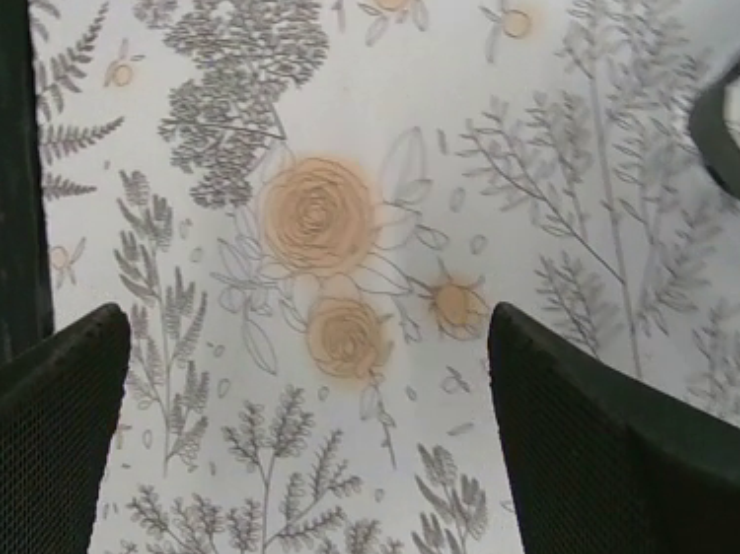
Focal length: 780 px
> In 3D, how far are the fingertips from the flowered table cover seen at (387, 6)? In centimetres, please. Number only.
13.9
